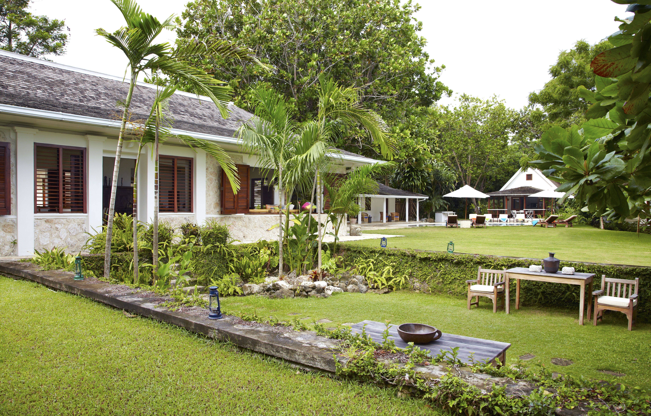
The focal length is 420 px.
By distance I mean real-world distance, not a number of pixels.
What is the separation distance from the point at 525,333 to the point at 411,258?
10.2 feet

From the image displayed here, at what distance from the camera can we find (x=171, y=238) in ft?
29.7

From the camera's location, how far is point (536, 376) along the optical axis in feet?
9.35

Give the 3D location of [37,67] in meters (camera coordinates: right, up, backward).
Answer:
(-7.30, 3.55, -10.53)

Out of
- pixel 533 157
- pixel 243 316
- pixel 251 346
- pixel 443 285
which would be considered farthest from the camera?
pixel 533 157

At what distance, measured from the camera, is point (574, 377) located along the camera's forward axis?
356 centimetres

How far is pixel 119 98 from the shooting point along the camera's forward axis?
1115 centimetres

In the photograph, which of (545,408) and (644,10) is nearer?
(644,10)

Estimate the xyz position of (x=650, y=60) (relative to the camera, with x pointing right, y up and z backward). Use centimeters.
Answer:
(115, 52, -147)

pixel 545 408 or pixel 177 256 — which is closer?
pixel 545 408

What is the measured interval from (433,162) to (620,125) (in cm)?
2551

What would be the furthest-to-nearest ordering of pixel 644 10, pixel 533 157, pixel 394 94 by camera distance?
pixel 533 157 → pixel 394 94 → pixel 644 10

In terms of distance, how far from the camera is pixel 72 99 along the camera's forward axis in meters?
9.71

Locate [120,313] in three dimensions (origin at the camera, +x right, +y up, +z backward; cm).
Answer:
(-248, -128, -504)

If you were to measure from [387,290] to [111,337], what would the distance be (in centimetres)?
515

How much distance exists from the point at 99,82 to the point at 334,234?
26.3 feet

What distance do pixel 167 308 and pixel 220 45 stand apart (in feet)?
14.2

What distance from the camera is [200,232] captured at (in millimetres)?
8938

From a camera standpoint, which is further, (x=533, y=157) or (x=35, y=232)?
(x=533, y=157)

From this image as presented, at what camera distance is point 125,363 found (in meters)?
3.50

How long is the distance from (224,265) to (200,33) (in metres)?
17.3

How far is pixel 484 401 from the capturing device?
2.53 meters

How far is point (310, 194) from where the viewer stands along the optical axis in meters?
14.8
